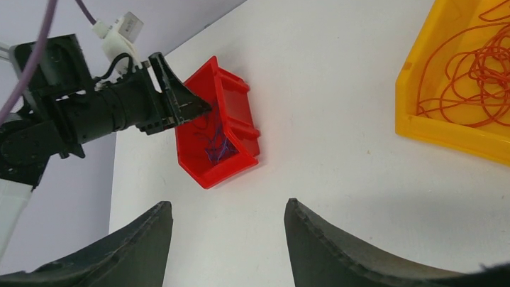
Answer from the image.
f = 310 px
How far is the yellow bin @ <496, 142> in front of your fingers, counting only the gripper's forward direction?

0.096 m

The red bin @ <216, 138>, left of the hand or right of it?

left

Looking at this photo, what's the depth of the red bin @ <216, 138>?

0.512 m

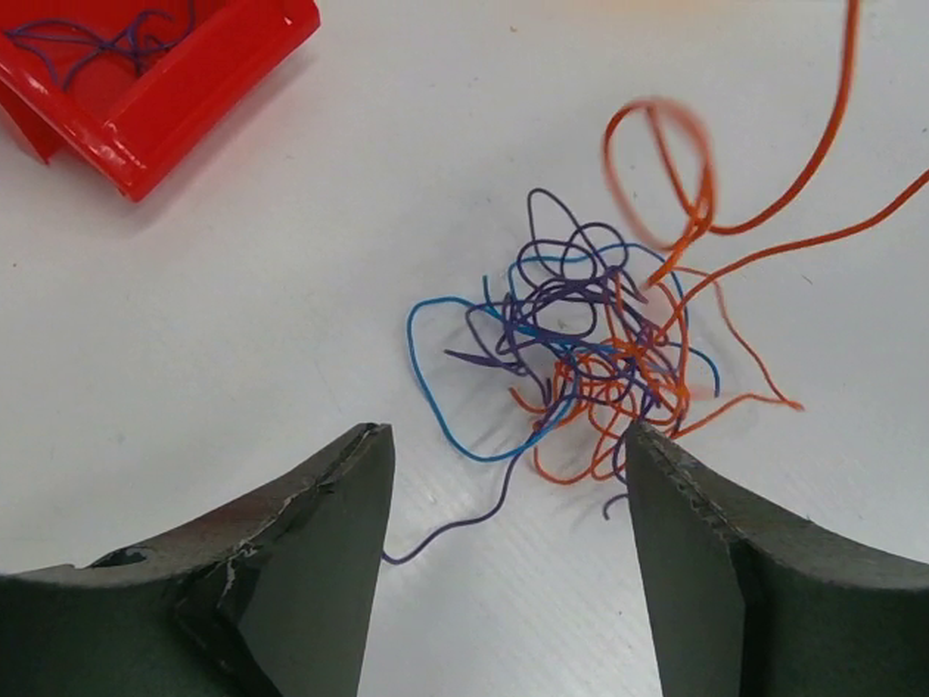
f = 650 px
How far is the red plastic bin @ <130, 118> in front of your fingers, counting only the gripper's forward direction?

0.140 m

The red plastic bin @ <130, 118>, left of the hand or right of it?

left

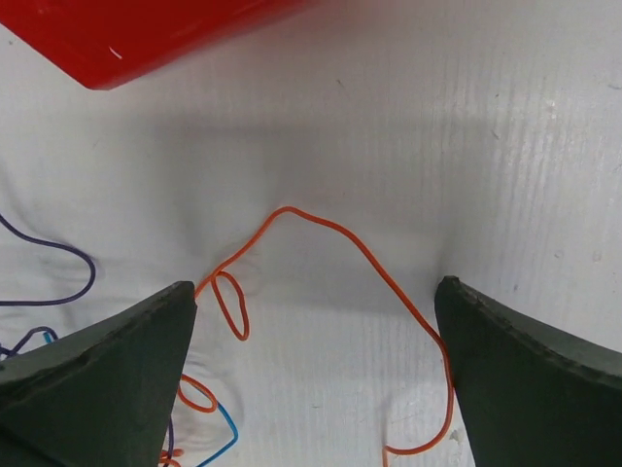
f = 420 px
How far is the red plastic bin @ <110, 39> in front of your fingers, counting only the gripper's forward direction?

0.023 m

The red plastic bin @ <110, 39>, left of the hand or right of it?

left

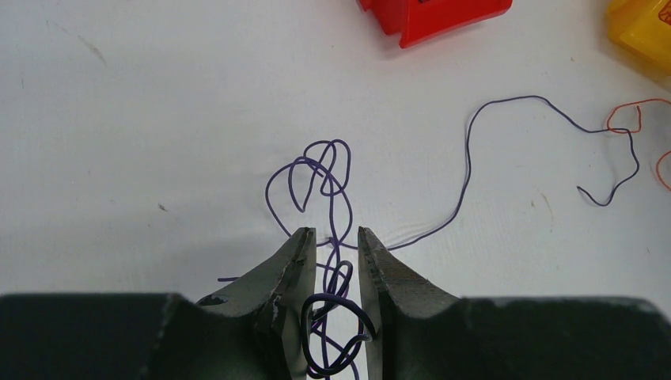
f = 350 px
How far is the yellow bin @ <639, 17> in front of your fingers, counting only the gripper's forward direction?

0.264 m

The yellow bin @ <639, 17>, left of the hand or right of it?

right

